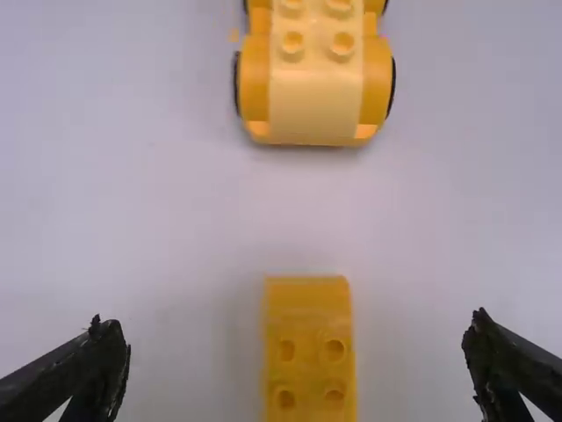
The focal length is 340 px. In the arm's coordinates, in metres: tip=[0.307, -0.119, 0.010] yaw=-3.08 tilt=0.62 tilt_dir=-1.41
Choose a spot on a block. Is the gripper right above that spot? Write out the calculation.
Block: pixel (310, 352)
Where the gripper would land: (294, 326)
Offset right in the image ≈ 0.005 m
Offset up in the image ≈ -0.008 m
Image right, in the arm's axes = (cos(yaw), sin(yaw)) = (cos(-3.08), sin(-3.08)) = (-0.998, -0.062)
Image up, in the arm's axes = (-sin(yaw), cos(yaw)) = (0.062, -0.998)
Move = offset right × image right + offset up × image up = 0.005 × (-0.998, -0.062) + (-0.008) × (0.062, -0.998) = (-0.005, 0.008) m
Goal = tip + move = (0.307, -0.119) + (-0.005, 0.008) = (0.302, -0.111) m
Distance to move = √((-0.005)² + 0.008²) = 0.009 m
Lined up (within 0.02 m)? 0.009 < 0.02, so yes
